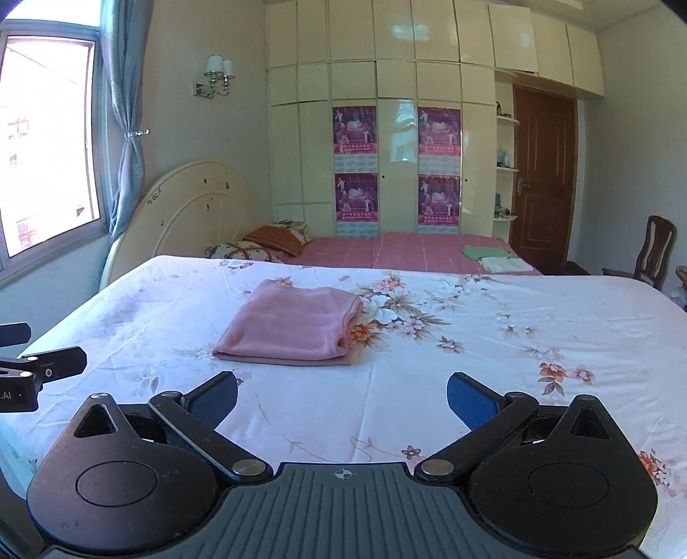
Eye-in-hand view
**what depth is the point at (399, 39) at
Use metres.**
2.076

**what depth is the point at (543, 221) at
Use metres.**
2.945

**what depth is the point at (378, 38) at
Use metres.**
2.094

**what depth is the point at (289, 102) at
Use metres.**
2.432

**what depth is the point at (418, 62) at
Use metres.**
2.150

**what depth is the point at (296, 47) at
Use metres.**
2.189

